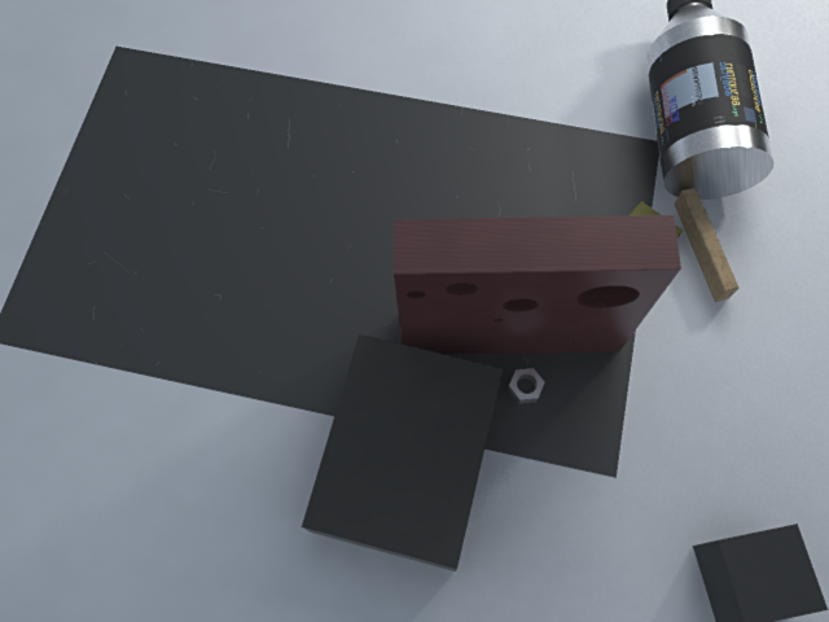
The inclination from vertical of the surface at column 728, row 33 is 74 degrees.
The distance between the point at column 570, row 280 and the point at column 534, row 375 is 4 inches.
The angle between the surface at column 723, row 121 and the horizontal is 9 degrees.
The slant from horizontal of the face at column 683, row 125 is 50 degrees.
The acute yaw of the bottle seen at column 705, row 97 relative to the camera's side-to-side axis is 89 degrees.
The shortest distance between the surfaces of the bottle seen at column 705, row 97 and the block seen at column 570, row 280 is 3 inches.
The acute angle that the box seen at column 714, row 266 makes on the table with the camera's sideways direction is 76 degrees.
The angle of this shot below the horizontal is 69 degrees.
